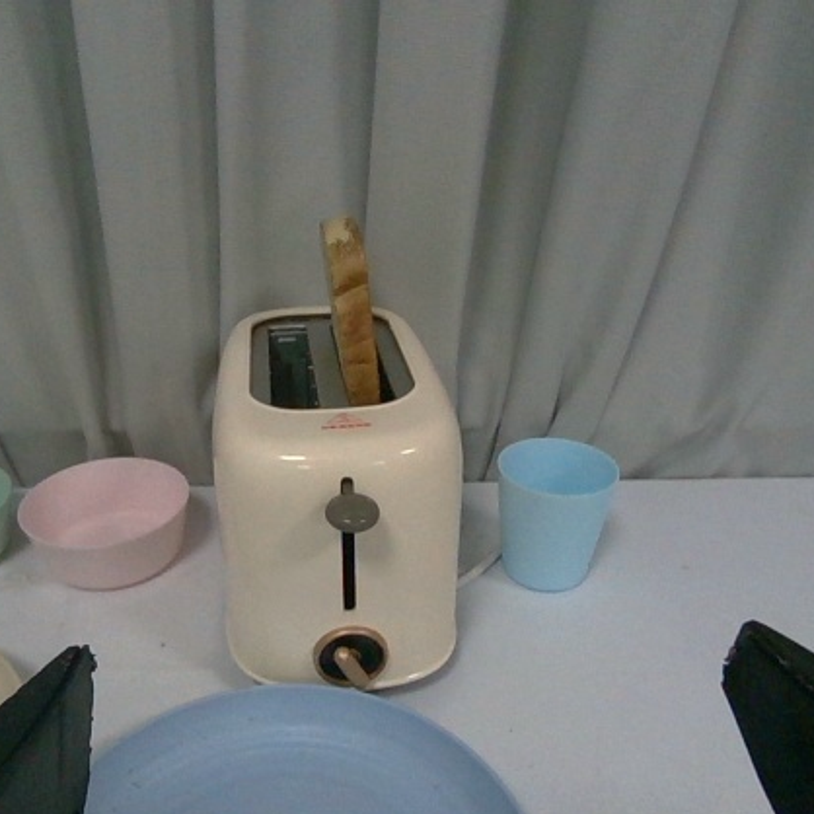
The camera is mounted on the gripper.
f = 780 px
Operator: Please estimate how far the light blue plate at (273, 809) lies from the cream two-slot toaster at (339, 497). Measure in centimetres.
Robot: 15.7
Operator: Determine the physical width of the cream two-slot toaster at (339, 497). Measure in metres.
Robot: 0.123
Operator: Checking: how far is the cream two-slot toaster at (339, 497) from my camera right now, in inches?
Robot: 14.1
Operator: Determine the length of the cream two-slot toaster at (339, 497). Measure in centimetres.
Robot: 18.3
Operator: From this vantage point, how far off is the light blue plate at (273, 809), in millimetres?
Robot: 378
